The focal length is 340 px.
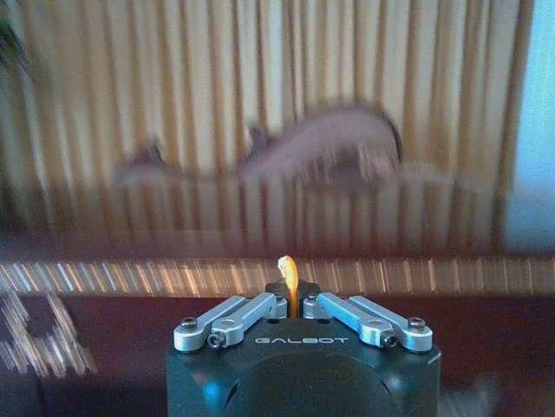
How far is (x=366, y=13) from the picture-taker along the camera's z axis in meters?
2.21

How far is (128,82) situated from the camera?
2.33 m

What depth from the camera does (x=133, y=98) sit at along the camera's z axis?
2.35 m

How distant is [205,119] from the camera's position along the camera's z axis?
2365mm

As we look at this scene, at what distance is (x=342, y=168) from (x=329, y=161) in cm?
7.4

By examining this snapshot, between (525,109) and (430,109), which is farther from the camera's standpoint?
(430,109)

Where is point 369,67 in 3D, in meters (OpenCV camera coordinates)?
(0.649, -0.969, 2.284)

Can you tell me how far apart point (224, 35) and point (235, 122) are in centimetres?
56.9

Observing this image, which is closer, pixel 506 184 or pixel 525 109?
pixel 525 109

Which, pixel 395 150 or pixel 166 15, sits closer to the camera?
pixel 395 150

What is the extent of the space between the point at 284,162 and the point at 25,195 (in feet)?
6.69

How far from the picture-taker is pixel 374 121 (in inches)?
70.59

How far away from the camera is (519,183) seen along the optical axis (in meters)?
1.95

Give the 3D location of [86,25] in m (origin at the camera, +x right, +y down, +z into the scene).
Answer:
(-1.254, -1.238, 2.250)

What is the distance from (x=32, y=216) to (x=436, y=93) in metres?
3.07

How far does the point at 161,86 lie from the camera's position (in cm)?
232.3

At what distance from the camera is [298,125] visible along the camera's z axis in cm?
182.9

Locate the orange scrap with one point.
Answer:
(290, 272)
